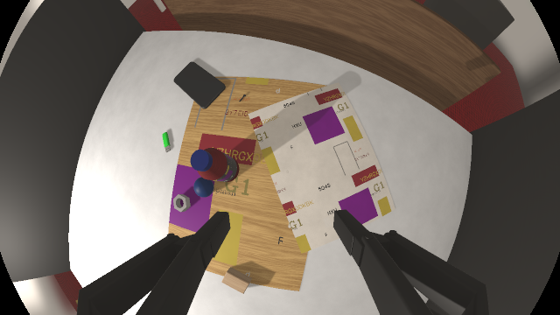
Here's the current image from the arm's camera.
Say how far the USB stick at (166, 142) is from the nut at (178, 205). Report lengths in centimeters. 14.5
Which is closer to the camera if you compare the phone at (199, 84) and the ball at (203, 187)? ball
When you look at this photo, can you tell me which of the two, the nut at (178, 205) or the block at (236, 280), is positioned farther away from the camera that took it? nut
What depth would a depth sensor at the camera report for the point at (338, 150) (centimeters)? 34.4
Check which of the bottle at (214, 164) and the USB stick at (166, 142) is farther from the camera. USB stick
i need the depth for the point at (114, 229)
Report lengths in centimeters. 34.3
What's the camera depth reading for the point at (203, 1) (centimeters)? 47.6
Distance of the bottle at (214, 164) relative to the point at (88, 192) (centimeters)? 57.2
